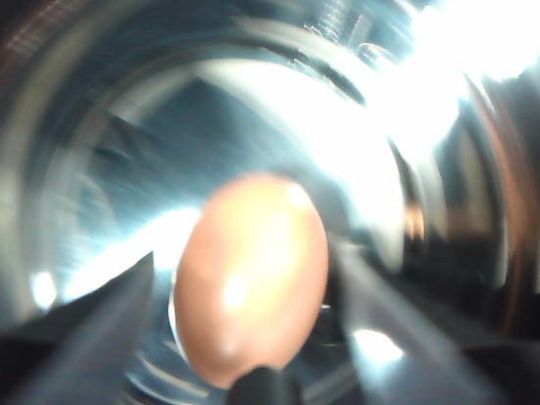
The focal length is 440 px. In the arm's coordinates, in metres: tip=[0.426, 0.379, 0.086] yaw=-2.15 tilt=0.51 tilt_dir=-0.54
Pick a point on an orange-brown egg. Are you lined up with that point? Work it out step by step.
Orange-brown egg: pixel (251, 278)
Spot straight below the gripper: (258, 254)
Error right in the picture ≈ -0.001 m
Error up in the picture ≈ -0.007 m
Picture right, in the arm's axes = (cos(yaw), sin(yaw)) = (cos(-2.15), sin(-2.15)) = (-0.547, -0.837)
Picture up, in the arm's axes = (-sin(yaw), cos(yaw)) = (0.837, -0.547)
Move = error right × picture right + error up × picture up = -0.001 × (-0.547, -0.837) + (-0.007) × (0.837, -0.547) = (-0.005, 0.005) m
New position = tip + move = (0.426, 0.379) + (-0.005, 0.005) = (0.421, 0.384) m
Distance to move = √((-0.005)² + 0.005²) = 0.007 m
Lined up (within 0.02 m)? 0.007 < 0.02, so yes
